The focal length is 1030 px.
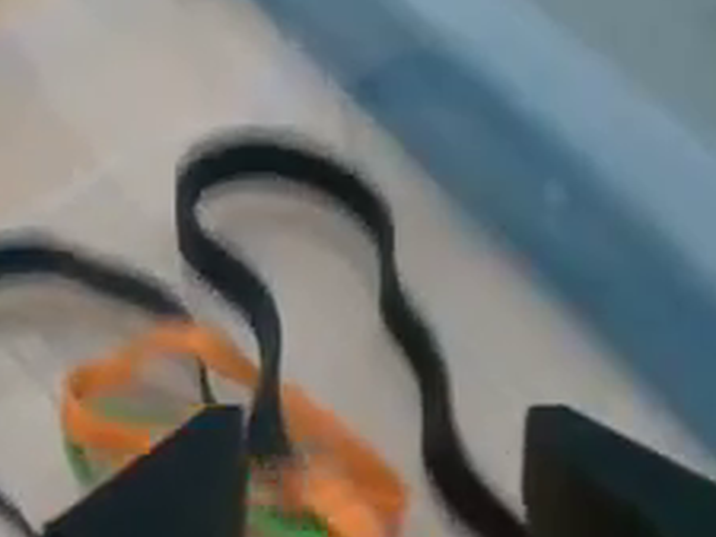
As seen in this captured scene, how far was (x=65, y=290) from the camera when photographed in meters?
0.22

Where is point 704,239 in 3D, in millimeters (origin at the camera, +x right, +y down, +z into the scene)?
(63, -5, 193)

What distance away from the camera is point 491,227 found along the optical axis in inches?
9.14

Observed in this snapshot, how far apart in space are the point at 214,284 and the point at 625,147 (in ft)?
0.29

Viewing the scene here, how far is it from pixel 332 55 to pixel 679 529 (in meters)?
0.19

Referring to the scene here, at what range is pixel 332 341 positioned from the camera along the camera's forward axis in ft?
0.72

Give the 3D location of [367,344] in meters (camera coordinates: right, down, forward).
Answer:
(0.001, 0.016, 0.218)

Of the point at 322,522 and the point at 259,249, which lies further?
the point at 259,249

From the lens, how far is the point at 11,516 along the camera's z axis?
0.20 m

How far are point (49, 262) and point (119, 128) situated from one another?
0.05 m

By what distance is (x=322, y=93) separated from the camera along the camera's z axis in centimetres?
25.6

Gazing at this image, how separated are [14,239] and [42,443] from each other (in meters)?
0.04

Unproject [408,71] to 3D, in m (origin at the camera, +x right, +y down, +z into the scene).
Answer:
(0.011, -0.046, 0.239)

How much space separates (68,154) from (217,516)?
181 mm

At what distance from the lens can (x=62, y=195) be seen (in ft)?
0.79

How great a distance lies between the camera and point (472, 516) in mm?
192

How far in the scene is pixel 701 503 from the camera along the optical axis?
0.268ft

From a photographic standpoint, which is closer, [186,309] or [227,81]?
[186,309]

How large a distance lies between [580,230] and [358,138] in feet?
0.20

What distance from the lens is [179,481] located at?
0.274 ft

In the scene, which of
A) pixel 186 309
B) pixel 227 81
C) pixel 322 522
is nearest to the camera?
pixel 322 522

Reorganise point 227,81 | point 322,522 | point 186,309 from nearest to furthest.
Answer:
point 322,522 → point 186,309 → point 227,81
